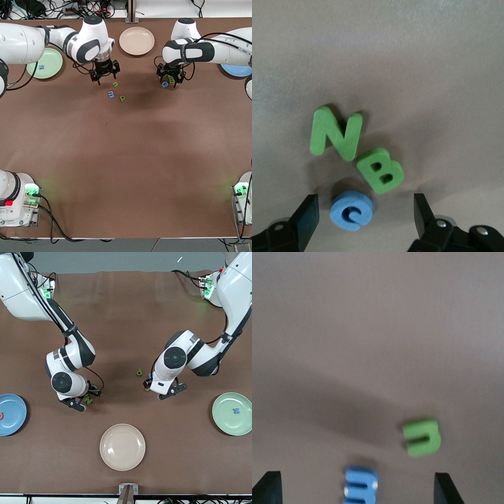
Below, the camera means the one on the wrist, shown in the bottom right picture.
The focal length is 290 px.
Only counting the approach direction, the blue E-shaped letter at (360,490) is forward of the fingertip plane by 0.04 m.
